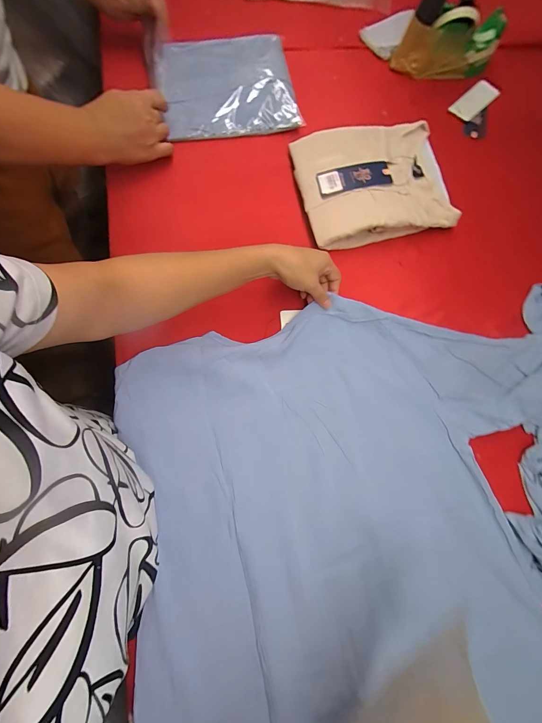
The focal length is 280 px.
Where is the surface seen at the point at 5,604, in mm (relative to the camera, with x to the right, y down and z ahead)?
(-155, 142, 156)

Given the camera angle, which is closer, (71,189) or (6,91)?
(6,91)

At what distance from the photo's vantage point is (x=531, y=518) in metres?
0.395

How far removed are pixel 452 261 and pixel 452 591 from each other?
1.632ft

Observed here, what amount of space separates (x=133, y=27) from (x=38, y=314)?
70.8 cm

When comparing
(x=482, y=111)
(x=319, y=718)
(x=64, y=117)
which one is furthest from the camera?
(x=482, y=111)

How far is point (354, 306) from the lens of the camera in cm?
45.0

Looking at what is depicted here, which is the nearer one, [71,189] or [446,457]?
[446,457]

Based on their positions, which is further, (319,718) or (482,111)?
(482,111)

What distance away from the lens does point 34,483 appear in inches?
7.28

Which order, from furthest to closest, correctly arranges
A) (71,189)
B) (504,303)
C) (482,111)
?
(71,189) → (482,111) → (504,303)

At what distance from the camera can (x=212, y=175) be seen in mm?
533

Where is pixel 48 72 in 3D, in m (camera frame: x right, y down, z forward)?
(-0.712, -0.917, 0.924)

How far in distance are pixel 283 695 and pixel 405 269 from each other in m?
0.623

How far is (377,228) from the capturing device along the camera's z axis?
1.566 ft

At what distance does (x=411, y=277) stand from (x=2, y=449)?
0.555 m

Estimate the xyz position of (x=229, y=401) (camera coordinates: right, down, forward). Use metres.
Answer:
(-0.061, 0.060, 0.410)

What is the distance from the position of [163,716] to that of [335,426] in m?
0.397

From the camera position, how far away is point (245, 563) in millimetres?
359

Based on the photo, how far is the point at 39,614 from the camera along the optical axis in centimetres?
16.7

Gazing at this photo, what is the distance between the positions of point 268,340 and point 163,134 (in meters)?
0.390

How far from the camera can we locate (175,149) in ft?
1.676

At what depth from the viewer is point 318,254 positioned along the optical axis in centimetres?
40.4
